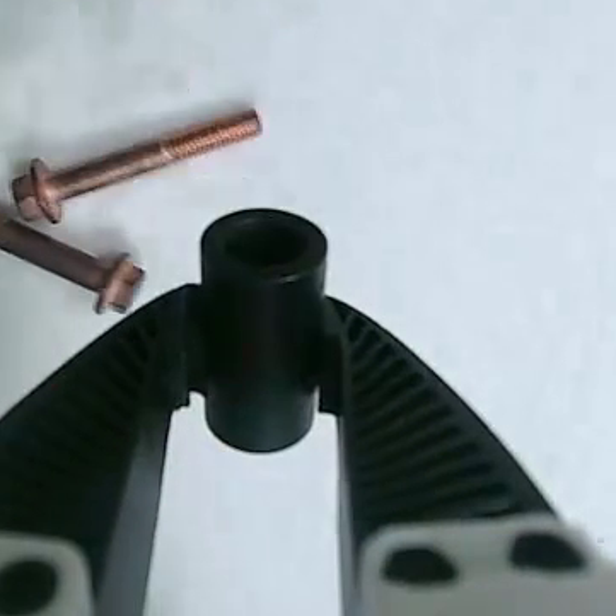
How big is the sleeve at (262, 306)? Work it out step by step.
Real span ≈ 4.3 cm
Endpoints: (262, 209), (262, 453)
Span in pixels = 453 - 209 = 244 px
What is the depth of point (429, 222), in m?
0.236
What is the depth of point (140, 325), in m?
0.122
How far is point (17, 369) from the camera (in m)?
0.246
